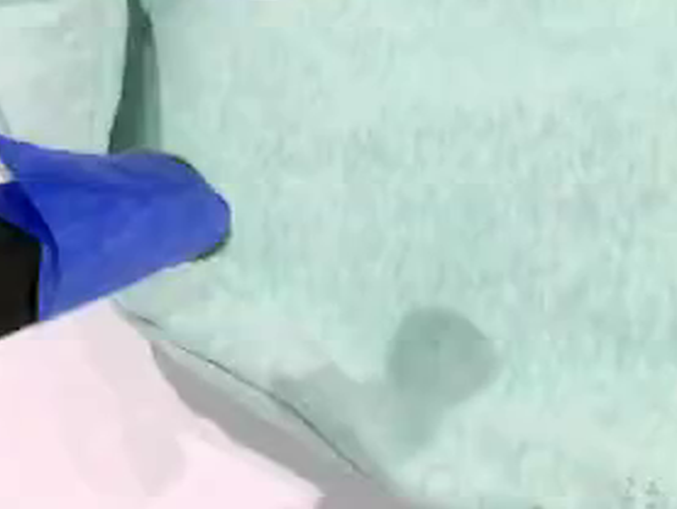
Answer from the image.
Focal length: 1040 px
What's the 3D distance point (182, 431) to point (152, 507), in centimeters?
1.3 centimeters

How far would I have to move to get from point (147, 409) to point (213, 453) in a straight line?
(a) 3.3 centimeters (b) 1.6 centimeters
(b) 1.6 centimeters

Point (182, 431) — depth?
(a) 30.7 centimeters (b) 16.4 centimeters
(b) 16.4 centimeters

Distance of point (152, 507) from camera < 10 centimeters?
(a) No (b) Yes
(a) No

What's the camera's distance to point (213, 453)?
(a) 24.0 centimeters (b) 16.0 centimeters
(b) 16.0 centimeters

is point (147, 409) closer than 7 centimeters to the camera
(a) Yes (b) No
(b) No

